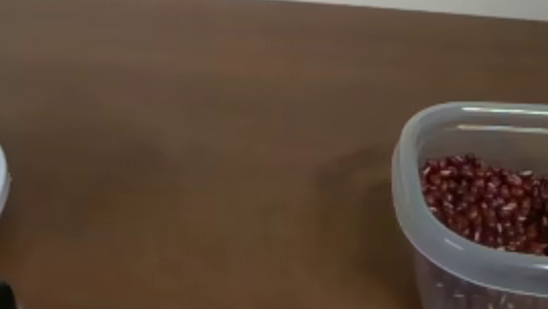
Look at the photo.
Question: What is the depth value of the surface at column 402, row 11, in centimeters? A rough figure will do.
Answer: 61 centimeters

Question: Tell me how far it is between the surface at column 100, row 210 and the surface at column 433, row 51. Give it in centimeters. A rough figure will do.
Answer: 31 centimeters

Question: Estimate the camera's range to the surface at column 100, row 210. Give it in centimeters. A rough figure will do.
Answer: 38 centimeters

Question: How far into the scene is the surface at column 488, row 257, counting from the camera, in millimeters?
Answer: 247 millimeters

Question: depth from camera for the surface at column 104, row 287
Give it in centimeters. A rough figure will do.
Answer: 33 centimeters

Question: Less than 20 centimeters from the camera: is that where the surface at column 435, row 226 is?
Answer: no

